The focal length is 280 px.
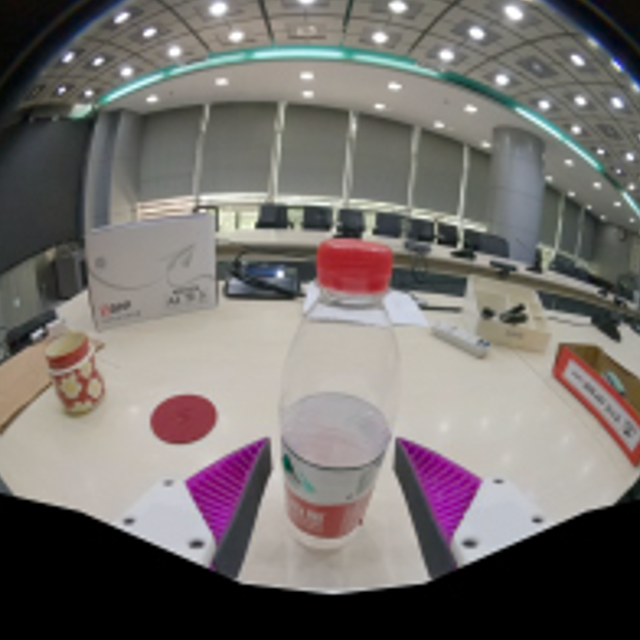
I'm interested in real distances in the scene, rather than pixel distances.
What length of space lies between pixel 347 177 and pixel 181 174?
2958 millimetres

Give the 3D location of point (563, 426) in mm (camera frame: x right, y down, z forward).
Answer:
(382, 162, 297)

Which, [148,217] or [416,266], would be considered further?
[148,217]

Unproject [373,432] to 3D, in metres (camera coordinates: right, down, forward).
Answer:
(0.025, 0.054, 0.127)

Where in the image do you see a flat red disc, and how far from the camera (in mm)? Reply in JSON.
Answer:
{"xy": [184, 416], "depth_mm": 312}

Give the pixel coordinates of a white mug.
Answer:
(76, 370)

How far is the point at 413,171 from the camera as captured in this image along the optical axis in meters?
4.788

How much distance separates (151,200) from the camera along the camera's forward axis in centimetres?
403.0

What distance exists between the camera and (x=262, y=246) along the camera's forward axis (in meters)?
1.811

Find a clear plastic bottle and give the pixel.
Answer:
(337, 380)

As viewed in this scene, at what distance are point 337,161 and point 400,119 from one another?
155.4 cm

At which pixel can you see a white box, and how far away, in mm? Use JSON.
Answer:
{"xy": [148, 266], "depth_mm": 522}

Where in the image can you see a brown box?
(612, 396)

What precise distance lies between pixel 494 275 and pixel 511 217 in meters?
2.714

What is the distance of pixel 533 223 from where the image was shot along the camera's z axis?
132.41 inches

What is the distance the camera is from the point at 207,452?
267 mm

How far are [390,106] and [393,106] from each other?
0.062 m

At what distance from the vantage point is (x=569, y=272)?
3536 millimetres

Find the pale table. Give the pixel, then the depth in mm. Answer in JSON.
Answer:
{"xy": [458, 390], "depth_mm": 400}

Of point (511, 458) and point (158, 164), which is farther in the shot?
point (158, 164)

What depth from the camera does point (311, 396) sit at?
125 millimetres

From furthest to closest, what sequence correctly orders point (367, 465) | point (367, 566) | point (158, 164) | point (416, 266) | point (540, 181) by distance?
point (158, 164) → point (540, 181) → point (416, 266) → point (367, 566) → point (367, 465)

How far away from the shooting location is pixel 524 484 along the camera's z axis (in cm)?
21.7
